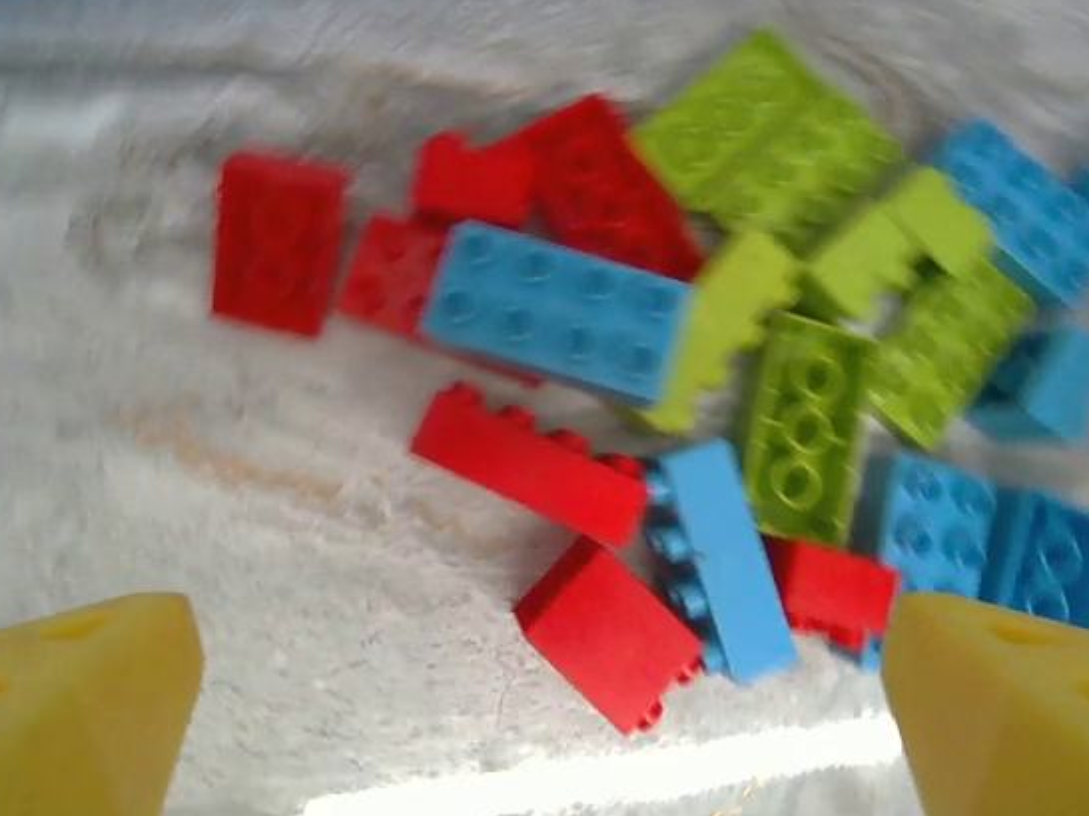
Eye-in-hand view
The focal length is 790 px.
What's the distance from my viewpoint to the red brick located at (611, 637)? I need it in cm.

20

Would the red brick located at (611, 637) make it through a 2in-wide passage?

Yes

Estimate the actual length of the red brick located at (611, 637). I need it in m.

0.04

